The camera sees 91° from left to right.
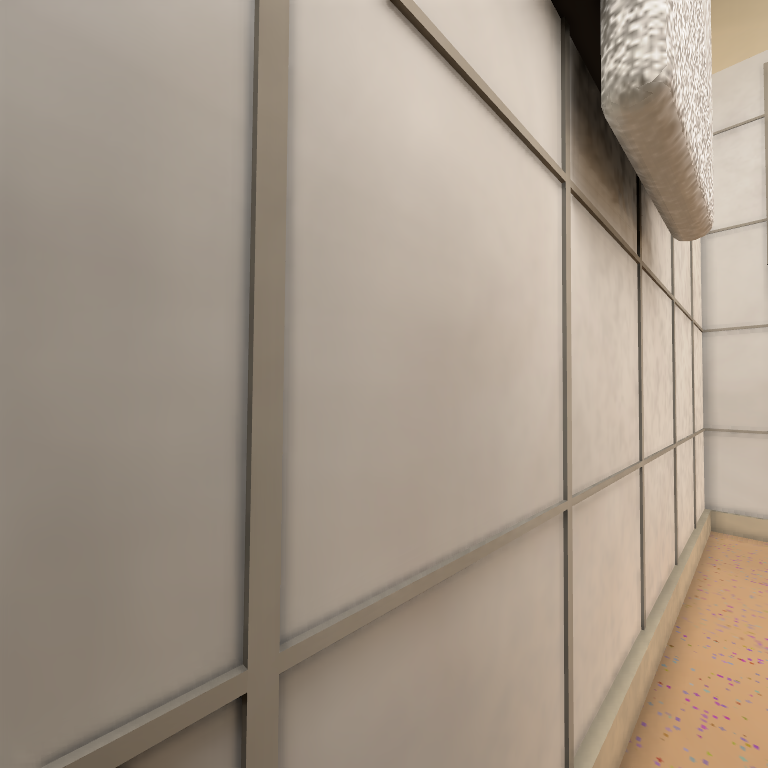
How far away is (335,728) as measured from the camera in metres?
0.213

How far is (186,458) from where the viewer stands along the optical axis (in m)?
0.160

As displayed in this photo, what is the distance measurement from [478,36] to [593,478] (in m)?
0.534

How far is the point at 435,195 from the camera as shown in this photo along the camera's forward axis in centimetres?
28.6

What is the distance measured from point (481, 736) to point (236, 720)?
0.839ft

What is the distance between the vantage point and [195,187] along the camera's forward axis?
0.164 m

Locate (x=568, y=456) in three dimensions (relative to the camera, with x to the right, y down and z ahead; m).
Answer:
(0.224, 0.088, 0.459)

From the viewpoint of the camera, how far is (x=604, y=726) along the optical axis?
0.516 meters

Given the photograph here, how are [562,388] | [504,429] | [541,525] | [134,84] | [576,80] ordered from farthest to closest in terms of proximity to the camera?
[576,80], [562,388], [541,525], [504,429], [134,84]

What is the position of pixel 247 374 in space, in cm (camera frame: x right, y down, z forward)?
(-6.5, -0.5, 17.9)

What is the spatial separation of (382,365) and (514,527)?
0.747ft

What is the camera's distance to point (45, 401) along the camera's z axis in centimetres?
12.9

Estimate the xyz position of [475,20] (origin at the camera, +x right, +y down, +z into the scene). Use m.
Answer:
(0.080, -0.318, 0.330)

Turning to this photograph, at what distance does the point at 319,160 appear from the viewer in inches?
8.29

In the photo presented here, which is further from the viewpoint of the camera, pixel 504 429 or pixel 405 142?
pixel 504 429

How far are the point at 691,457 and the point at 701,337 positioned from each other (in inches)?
22.40

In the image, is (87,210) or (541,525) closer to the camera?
(87,210)

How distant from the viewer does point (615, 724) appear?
53.1cm

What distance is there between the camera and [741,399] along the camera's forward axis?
1459 millimetres

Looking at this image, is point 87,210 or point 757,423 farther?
point 757,423

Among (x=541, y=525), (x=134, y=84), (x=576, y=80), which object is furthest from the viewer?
(x=576, y=80)

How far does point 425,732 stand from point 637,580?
0.648m

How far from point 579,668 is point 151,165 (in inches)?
26.21
